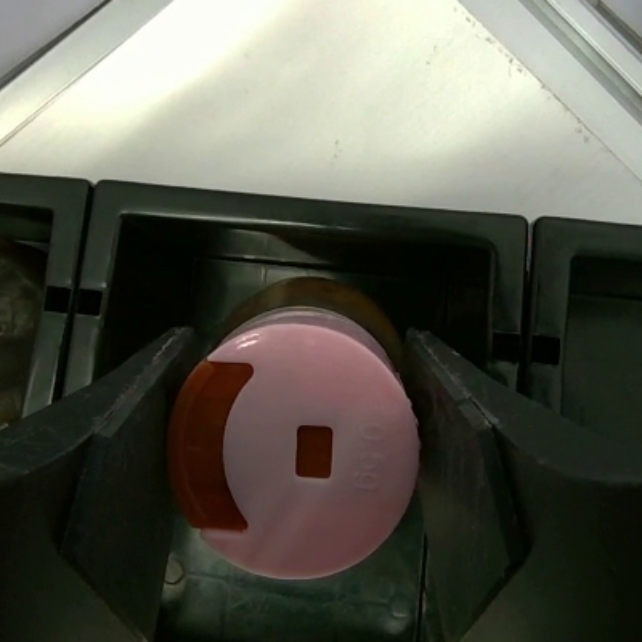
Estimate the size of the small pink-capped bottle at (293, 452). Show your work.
Actual size ~ 5.7 cm
Opposite edges: (260, 295), (320, 577)
Apparent size = sqrt((320 - 260)**2 + (577 - 295)**2) = 288 px
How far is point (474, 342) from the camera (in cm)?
17.3
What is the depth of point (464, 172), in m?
0.249
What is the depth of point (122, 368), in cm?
11.5
